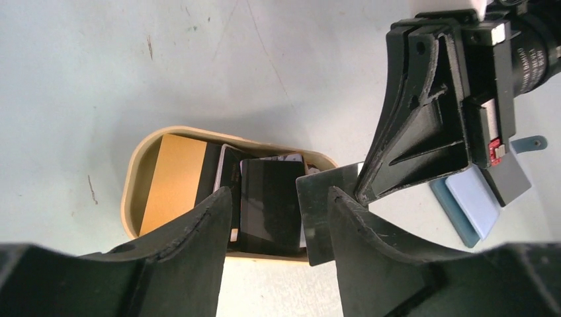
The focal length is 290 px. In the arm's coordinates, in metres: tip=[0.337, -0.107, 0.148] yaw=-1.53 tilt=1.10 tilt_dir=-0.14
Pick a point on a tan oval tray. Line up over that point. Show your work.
Tan oval tray: pixel (132, 191)
Spot straight below the gripper: (240, 200)
Gap right in the image ≈ -0.084 m
Gap up in the image ≈ 0.005 m
Image right, in the arm's axes = (cos(yaw), sin(yaw)) = (cos(-1.53), sin(-1.53)) = (0.041, -0.999)
Image up, in the arm's axes = (-sin(yaw), cos(yaw)) = (0.999, 0.041)
Move = gap right × image right + gap up × image up = -0.084 × (0.041, -0.999) + 0.005 × (0.999, 0.041) = (0.002, 0.084) m
Target = tip + move = (0.337, -0.107) + (0.002, 0.084) = (0.339, -0.023) m
Distance to move = √(0.002² + 0.084²) = 0.084 m
Lined up before the move (within 0.02 m)? 0.084 ≥ 0.02, so no
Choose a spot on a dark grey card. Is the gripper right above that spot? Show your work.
Dark grey card: pixel (321, 211)
Spot straight below the gripper: (240, 200)
Gap right in the image ≈ 0.052 m
Gap up in the image ≈ -0.009 m
Image right, in the arm's axes = (cos(yaw), sin(yaw)) = (cos(-1.53), sin(-1.53)) = (0.041, -0.999)
Image up, in the arm's axes = (-sin(yaw), cos(yaw)) = (0.999, 0.041)
Move = gap right × image right + gap up × image up = 0.052 × (0.041, -0.999) + (-0.009) × (0.999, 0.041) = (-0.007, -0.052) m
Target = tip + move = (0.337, -0.107) + (-0.007, -0.052) = (0.330, -0.159) m
Distance to move = √((-0.007)² + (-0.052)²) = 0.052 m
Lined up (within 0.02 m)? 0.052 ≥ 0.02, so no
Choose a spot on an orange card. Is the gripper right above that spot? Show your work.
Orange card: pixel (175, 178)
Spot straight below the gripper: (240, 200)
Gap right in the image ≈ -0.053 m
Gap up in the image ≈ 0.017 m
Image right, in the arm's axes = (cos(yaw), sin(yaw)) = (cos(-1.53), sin(-1.53)) = (0.041, -0.999)
Image up, in the arm's axes = (-sin(yaw), cos(yaw)) = (0.999, 0.041)
Move = gap right × image right + gap up × image up = -0.053 × (0.041, -0.999) + 0.017 × (0.999, 0.041) = (0.015, 0.054) m
Target = tip + move = (0.337, -0.107) + (0.015, 0.054) = (0.352, -0.053) m
Distance to move = √(0.015² + 0.054²) = 0.056 m
Lined up (within 0.02 m)? 0.056 ≥ 0.02, so no
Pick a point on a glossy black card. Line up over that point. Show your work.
Glossy black card: pixel (271, 198)
Spot straight below the gripper: (240, 200)
Gap right in the image ≈ 0.027 m
Gap up in the image ≈ 0.002 m
Image right, in the arm's axes = (cos(yaw), sin(yaw)) = (cos(-1.53), sin(-1.53)) = (0.041, -0.999)
Image up, in the arm's axes = (-sin(yaw), cos(yaw)) = (0.999, 0.041)
Move = gap right × image right + gap up × image up = 0.027 × (0.041, -0.999) + 0.002 × (0.999, 0.041) = (0.003, -0.027) m
Target = tip + move = (0.337, -0.107) + (0.003, -0.027) = (0.340, -0.134) m
Distance to move = √(0.003² + (-0.027)²) = 0.027 m
Lined up before the move (within 0.02 m)? 0.027 ≥ 0.02, so no
